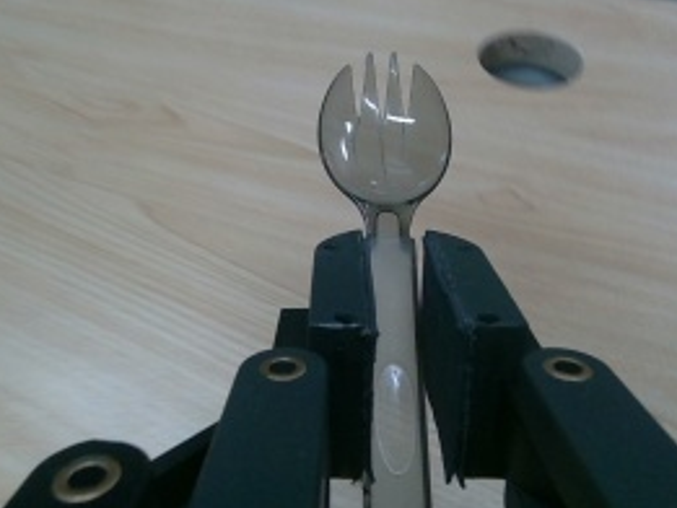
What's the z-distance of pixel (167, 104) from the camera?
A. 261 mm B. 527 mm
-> A.
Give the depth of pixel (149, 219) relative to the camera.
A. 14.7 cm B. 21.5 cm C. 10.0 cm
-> B.
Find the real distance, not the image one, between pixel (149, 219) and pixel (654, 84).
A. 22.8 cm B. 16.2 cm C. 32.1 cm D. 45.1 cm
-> A.
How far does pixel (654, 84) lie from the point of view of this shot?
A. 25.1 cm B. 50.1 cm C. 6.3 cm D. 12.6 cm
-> A.
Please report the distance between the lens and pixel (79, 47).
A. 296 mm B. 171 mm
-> A.
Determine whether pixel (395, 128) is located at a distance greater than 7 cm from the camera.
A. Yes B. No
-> A.
